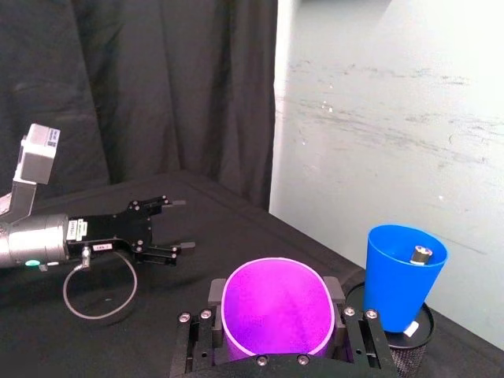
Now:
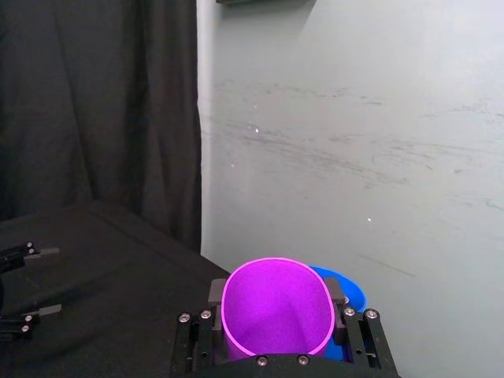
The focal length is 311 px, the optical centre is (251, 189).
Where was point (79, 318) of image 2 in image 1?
[191, 260]
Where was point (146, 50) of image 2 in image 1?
[231, 34]
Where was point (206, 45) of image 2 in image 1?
[285, 27]
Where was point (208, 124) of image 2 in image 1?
[281, 104]
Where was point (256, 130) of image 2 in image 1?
[330, 109]
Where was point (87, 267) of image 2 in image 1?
[188, 223]
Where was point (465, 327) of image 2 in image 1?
out of view
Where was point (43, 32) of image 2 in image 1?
[151, 23]
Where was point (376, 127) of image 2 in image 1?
[455, 107]
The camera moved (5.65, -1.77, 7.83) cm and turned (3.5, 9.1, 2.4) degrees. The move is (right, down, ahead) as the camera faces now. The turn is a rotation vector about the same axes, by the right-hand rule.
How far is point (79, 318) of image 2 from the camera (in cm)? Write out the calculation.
In image 1: (191, 260)
Lens distortion: small
Corrected for the turn = (191, 260) rotated by (-3.5, -9.1, -2.4) degrees = (140, 288)
Disparity in x = 140 - 79 = 61 px
Pixels from centre = 140 - 251 = -111 px
Depth = (focal length × move right - pixels from centre × move ahead) / disparity = (311 × 5.65 - (-111) × 7.83) / 61 = (1757.15 - (-869.13)) / 61 = 2626.28 / 61 = 43.1 cm
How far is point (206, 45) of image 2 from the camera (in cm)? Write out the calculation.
In image 1: (285, 27)
Lens distortion: small
Corrected for the turn = (285, 27) rotated by (-3.5, -9.1, -2.4) degrees = (229, 51)
Disparity in x = 229 - 206 = 23 px
Pixels from centre = 229 - 251 = -22 px
Depth = (focal length × move right - pixels from centre × move ahead) / disparity = (311 × 5.65 - (-22) × 7.83) / 23 = (1757.15 - (-172.26)) / 23 = 1929.41 / 23 = 83.9 cm
